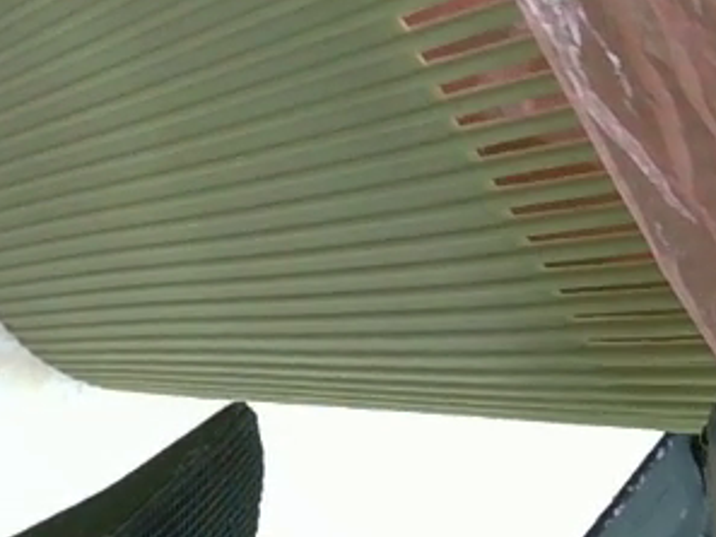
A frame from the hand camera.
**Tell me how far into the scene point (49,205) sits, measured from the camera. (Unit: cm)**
about 23.9 centimetres

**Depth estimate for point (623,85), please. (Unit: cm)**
about 11.4 centimetres

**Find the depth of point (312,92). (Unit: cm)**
about 16.3 centimetres

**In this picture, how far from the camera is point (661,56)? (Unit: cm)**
about 10.9 centimetres

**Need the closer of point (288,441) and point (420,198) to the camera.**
point (420,198)

